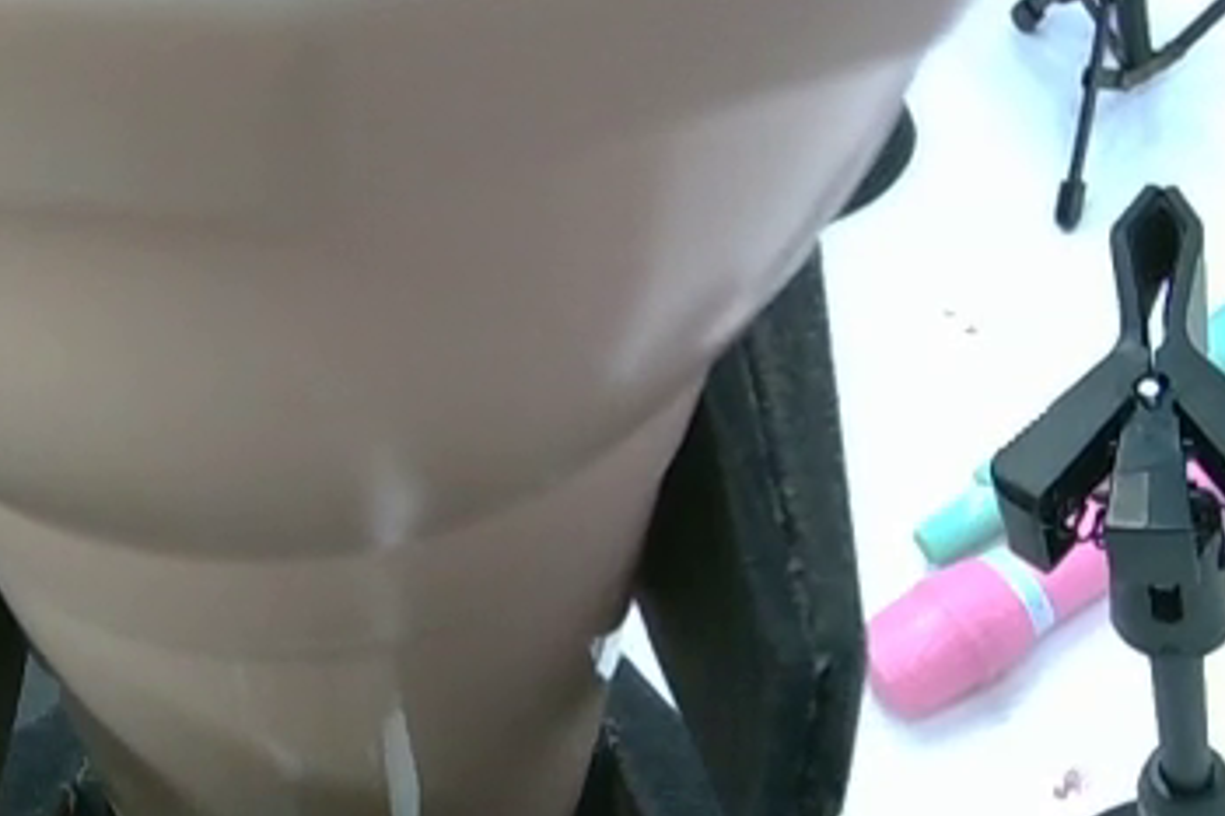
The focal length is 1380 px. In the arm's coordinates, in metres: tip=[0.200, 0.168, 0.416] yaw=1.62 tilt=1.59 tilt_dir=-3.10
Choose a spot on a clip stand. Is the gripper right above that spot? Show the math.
Clip stand: pixel (1149, 415)
Spot straight below the gripper: below the image
Error right in the image ≈ 0.100 m
Error up in the image ≈ 0.082 m
Image right, in the arm's axes = (cos(yaw), sin(yaw)) = (cos(1.62), sin(1.62)) = (-0.049, 0.999)
Image up, in the arm's axes = (-sin(yaw), cos(yaw)) = (-0.999, -0.049)
Move = error right * image right + error up * image up = 0.100 * (-0.049, 0.999) + 0.082 * (-0.999, -0.049) = (-0.087, 0.096) m
New position = tip + move = (0.200, 0.168) + (-0.087, 0.096) = (0.113, 0.264) m
Length of the move = sqrt((-0.087)^2 + 0.096^2) = 0.130 m
Lined up (within 0.02 m)? 0.130 >= 0.02, so no
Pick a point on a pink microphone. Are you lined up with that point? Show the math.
Pink microphone: pixel (964, 625)
Spot straight below the gripper: below the image
Error right in the image ≈ 0.063 m
Error up in the image ≈ 0.203 m
Image right, in the arm's axes = (cos(yaw), sin(yaw)) = (cos(1.62), sin(1.62)) = (-0.049, 0.999)
Image up, in the arm's axes = (-sin(yaw), cos(yaw)) = (-0.999, -0.049)
Move = error right * image right + error up * image up = 0.063 * (-0.049, 0.999) + 0.203 * (-0.999, -0.049) = (-0.206, 0.053) m
New position = tip + move = (0.200, 0.168) + (-0.206, 0.053) = (-0.006, 0.221) m
Length of the move = sqrt((-0.206)^2 + 0.053^2) = 0.213 m
Lined up (within 0.02 m)? 0.213 >= 0.02, so no
